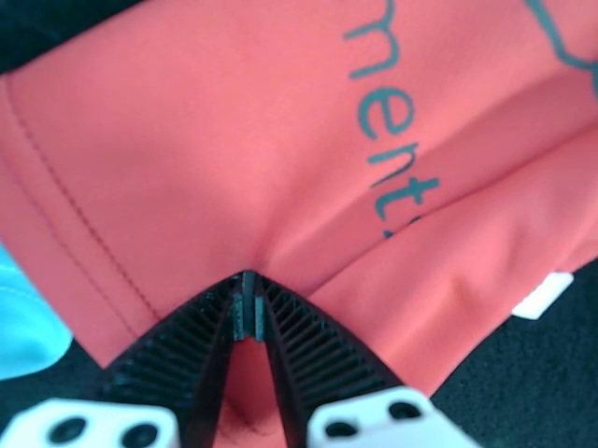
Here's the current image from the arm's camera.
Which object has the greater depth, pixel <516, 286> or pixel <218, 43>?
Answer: pixel <516, 286>
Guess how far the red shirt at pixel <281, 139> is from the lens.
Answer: 12.3 centimetres
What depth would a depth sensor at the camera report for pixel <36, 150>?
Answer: 11.5 centimetres
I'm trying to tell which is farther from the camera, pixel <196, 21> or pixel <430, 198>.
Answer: pixel <430, 198>
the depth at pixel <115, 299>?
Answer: 12.4 centimetres
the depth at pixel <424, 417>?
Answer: 7.5 centimetres
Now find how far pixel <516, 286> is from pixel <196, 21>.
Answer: 12.9 centimetres
